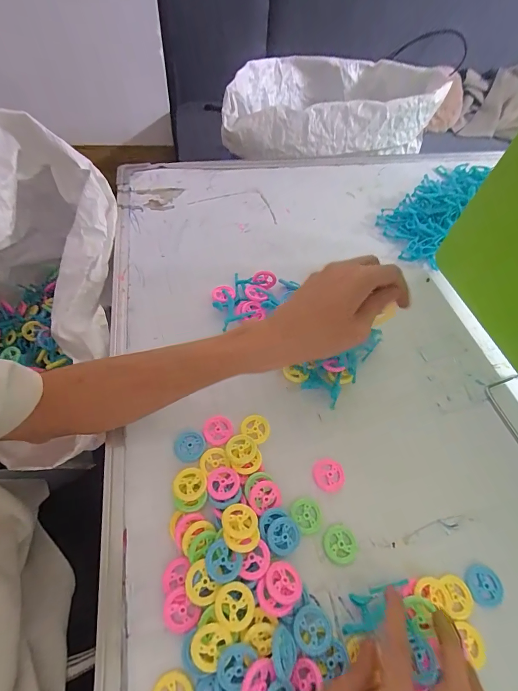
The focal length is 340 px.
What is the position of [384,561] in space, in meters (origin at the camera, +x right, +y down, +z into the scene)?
(0.111, 0.190, 0.297)

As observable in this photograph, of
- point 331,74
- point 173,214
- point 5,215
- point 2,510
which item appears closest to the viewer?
point 2,510

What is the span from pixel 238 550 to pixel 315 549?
73mm

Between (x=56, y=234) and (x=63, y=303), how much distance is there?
200mm

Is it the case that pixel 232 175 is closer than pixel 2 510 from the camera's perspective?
No

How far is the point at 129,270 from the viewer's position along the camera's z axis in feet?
1.52

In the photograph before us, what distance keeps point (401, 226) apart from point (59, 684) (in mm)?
652

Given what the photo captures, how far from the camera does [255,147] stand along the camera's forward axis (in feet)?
2.03

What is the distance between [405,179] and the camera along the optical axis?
59.4cm

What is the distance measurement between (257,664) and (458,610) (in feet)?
0.56

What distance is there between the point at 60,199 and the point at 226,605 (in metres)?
0.54

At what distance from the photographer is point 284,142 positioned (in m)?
0.59

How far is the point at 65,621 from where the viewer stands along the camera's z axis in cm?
32.5

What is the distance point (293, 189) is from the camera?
543 millimetres

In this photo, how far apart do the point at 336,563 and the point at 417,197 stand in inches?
20.33

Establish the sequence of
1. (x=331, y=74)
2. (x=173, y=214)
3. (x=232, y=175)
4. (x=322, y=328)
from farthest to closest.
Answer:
(x=331, y=74)
(x=232, y=175)
(x=173, y=214)
(x=322, y=328)

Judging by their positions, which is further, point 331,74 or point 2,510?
point 331,74

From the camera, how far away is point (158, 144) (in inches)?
44.91

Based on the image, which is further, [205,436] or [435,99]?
[435,99]

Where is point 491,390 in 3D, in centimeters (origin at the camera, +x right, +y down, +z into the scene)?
(27.0, 5.2, 39.3)

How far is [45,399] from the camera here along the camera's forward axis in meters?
0.29

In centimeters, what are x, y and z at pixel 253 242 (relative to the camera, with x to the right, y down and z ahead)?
(-0.9, -15.2, 49.9)

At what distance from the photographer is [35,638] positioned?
308 mm
